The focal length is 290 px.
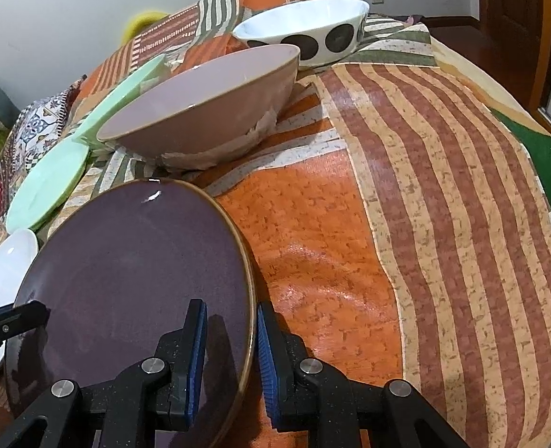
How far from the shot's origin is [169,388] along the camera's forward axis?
67 millimetres

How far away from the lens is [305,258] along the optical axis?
136mm

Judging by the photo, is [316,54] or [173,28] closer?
[316,54]

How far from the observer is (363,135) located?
163 millimetres

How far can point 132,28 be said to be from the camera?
43.30 inches

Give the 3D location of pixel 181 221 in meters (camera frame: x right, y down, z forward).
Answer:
(-0.051, -0.001, 0.156)

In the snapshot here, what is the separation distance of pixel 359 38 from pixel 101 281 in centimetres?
29.7

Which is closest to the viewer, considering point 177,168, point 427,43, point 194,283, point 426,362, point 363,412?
point 363,412

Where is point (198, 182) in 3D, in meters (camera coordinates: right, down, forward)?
(-0.050, -0.028, 0.191)

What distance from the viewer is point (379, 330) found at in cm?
11.4

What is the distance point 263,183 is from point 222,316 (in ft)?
0.25

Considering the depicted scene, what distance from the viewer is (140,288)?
0.15 meters

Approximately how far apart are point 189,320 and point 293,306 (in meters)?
0.05

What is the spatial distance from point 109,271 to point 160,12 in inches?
58.65

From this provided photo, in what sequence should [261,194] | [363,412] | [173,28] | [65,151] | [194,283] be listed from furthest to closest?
1. [173,28]
2. [65,151]
3. [261,194]
4. [194,283]
5. [363,412]

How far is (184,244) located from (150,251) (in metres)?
0.03

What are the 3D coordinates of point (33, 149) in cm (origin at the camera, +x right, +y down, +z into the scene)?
(-61.2, -20.7, 55.3)

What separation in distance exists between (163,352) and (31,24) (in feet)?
5.72

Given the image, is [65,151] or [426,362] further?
[65,151]

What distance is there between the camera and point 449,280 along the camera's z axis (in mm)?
123

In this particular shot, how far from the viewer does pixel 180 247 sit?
0.496 feet

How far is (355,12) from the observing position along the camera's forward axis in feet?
0.79

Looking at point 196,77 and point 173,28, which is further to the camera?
point 173,28
